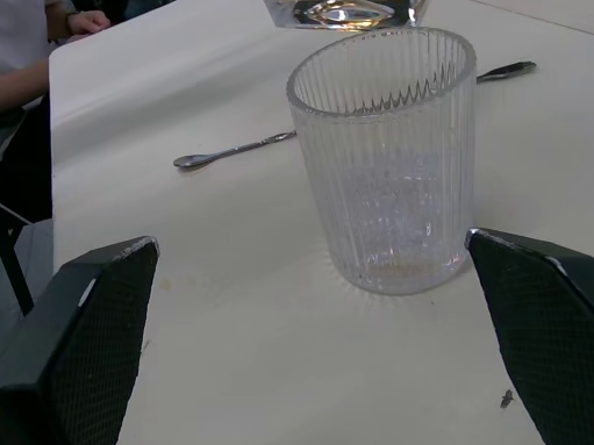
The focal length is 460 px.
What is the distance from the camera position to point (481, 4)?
0.408m

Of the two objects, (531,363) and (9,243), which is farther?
(9,243)

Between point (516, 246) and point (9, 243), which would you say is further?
point (9, 243)

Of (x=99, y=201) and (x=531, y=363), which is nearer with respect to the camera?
(x=531, y=363)

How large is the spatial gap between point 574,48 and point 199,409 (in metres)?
0.330

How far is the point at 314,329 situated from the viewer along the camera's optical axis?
204 mm

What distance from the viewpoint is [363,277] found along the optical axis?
21.0 centimetres

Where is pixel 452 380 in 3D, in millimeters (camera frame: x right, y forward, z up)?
(58, 175, -59)

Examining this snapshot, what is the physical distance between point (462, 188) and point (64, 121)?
0.386 meters

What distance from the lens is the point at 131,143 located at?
1.192 feet

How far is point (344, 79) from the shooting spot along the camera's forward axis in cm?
19.7

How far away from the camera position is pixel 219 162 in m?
0.315

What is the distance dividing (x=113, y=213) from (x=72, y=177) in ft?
0.242

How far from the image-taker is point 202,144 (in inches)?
13.26

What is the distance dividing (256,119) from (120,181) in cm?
11.1

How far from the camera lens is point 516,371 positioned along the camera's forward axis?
3.48 inches

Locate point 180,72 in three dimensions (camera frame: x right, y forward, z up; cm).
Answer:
(-11.5, 44.5, 14.9)

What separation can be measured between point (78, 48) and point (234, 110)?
34.9 centimetres

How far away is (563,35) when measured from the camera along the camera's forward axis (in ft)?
1.096

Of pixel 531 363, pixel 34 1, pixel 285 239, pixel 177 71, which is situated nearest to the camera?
pixel 531 363

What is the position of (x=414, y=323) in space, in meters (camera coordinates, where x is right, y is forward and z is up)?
(0.049, 0.196, -0.042)

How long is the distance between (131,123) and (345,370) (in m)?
0.298

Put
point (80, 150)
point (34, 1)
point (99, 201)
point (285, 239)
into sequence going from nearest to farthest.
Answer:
point (285, 239) → point (99, 201) → point (80, 150) → point (34, 1)
